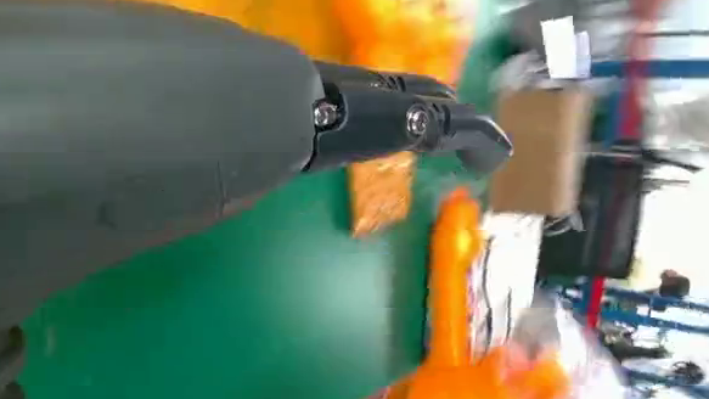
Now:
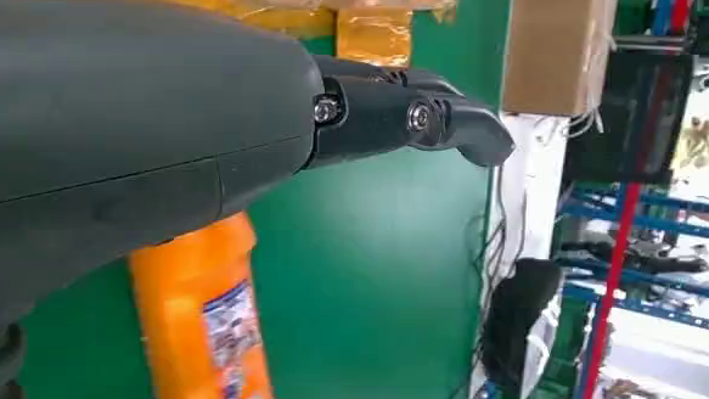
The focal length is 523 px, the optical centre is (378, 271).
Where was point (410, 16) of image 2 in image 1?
hidden
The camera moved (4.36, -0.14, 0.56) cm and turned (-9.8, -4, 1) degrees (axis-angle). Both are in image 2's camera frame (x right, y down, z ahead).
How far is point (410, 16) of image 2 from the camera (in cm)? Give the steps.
Match in image 1: hidden, so can't triangulate
Depth: about 53.1 cm
